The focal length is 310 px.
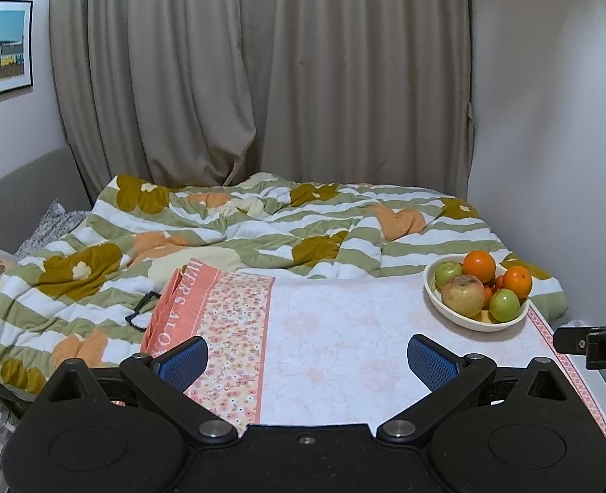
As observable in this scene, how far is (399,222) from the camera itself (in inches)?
43.26

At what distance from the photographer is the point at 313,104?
142.8 centimetres

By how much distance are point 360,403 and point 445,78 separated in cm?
156.7

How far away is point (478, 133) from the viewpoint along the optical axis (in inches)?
50.97

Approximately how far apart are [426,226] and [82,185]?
5.735 ft

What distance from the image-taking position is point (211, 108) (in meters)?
1.295

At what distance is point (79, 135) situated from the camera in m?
1.286

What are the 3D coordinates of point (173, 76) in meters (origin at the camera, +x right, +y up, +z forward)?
(-0.597, 0.796, 1.208)

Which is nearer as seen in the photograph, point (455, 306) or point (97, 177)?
point (455, 306)

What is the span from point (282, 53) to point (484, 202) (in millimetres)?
1184

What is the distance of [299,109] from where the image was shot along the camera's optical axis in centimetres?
145.2

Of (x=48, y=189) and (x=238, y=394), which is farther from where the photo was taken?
(x=48, y=189)

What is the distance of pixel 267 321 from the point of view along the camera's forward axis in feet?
1.536

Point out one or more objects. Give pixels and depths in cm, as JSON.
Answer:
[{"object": "striped floral quilt", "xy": [224, 223], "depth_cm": 110.8}]

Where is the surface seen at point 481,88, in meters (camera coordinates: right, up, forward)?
(0.849, 0.777, 1.187)

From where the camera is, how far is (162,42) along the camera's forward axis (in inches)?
44.08

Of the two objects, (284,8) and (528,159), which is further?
(284,8)

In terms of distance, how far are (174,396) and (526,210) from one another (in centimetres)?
133.6
